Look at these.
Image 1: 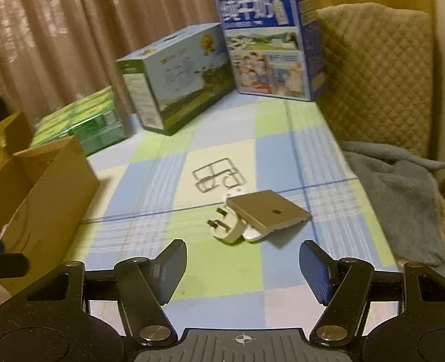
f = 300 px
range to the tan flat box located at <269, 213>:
40 centimetres
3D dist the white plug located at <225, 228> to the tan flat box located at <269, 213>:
6 centimetres
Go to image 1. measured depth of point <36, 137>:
73 centimetres
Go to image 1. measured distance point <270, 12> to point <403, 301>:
66 centimetres
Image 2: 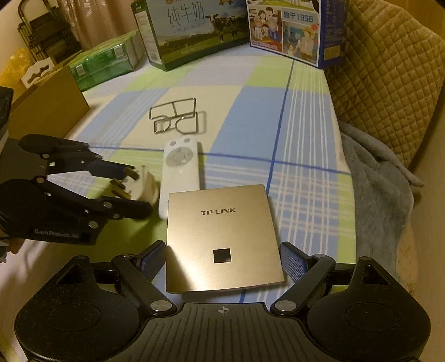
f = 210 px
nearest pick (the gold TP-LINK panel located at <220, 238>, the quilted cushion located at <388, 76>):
the gold TP-LINK panel
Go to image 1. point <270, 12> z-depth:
59 centimetres
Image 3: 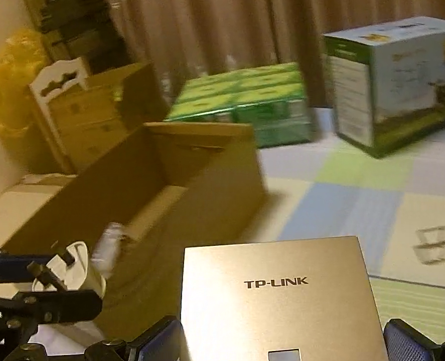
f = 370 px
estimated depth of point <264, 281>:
15 centimetres
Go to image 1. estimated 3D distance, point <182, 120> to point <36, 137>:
43 centimetres
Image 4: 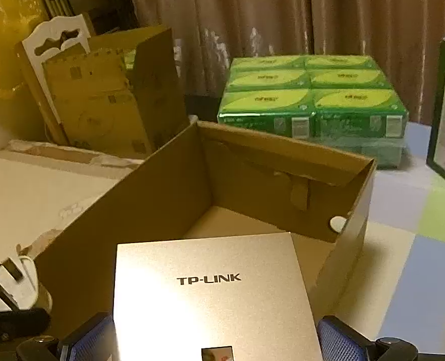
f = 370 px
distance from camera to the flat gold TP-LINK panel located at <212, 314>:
14 centimetres
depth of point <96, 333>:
11 centimetres
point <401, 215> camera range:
45 centimetres
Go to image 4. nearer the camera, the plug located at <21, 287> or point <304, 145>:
the plug located at <21, 287>
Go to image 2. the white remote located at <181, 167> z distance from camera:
23 centimetres
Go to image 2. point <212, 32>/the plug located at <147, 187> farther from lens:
point <212, 32>
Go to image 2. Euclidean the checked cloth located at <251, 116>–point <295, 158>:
10 centimetres
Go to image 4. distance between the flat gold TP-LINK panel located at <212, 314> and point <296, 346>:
3 centimetres
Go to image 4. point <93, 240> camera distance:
34 centimetres
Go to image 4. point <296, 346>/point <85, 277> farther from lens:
point <85, 277>
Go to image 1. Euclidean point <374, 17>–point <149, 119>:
65 centimetres
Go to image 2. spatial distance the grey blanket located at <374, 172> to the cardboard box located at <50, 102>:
77 centimetres
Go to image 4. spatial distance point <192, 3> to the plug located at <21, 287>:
165 centimetres
